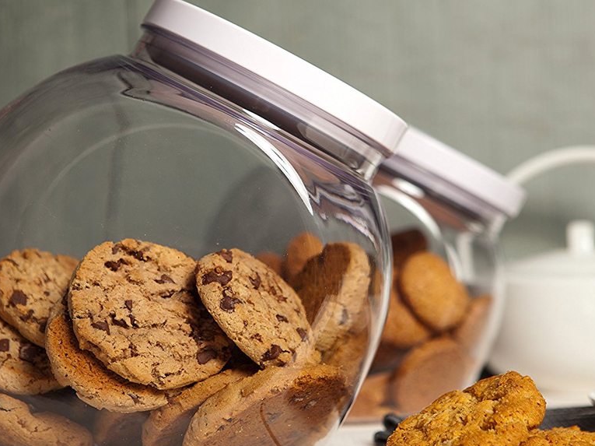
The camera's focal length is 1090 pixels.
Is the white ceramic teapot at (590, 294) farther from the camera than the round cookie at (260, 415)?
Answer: Yes
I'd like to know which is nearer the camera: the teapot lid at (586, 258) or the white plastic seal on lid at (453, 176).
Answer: The white plastic seal on lid
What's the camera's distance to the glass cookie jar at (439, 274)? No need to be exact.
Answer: About 68 cm
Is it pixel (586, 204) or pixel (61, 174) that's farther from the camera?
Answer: Pixel (586, 204)
